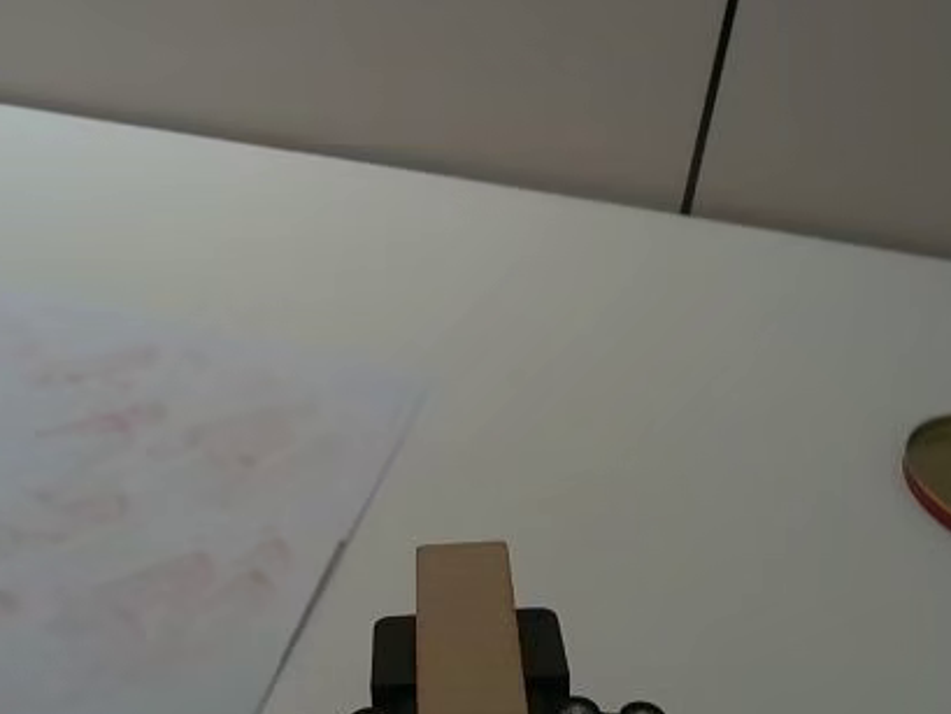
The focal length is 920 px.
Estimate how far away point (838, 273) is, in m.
0.362
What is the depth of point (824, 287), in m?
0.353
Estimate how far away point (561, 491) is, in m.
0.260
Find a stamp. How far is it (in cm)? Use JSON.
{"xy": [468, 617], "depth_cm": 16.0}
